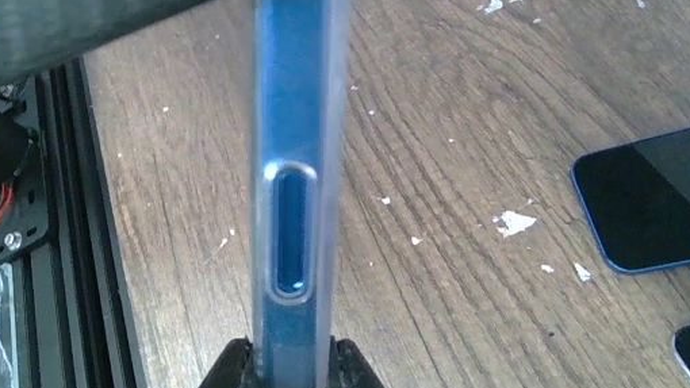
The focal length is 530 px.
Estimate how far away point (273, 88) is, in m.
0.07
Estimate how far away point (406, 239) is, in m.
0.32
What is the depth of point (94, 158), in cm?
46.1
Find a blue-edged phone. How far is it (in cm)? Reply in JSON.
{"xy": [646, 191], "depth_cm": 27.9}
